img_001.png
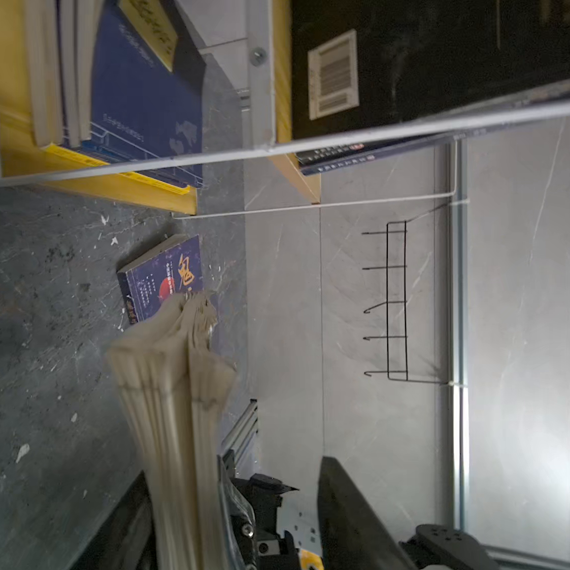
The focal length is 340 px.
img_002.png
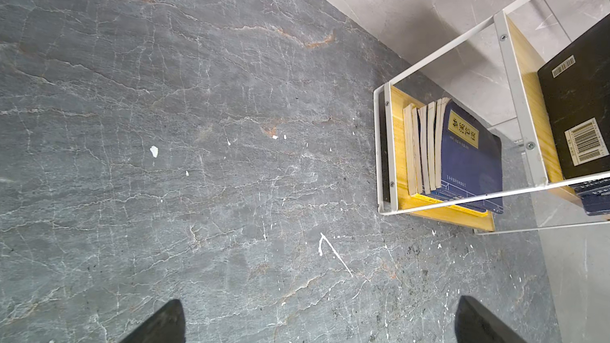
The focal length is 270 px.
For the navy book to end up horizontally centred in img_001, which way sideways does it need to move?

right

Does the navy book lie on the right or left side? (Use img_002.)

right

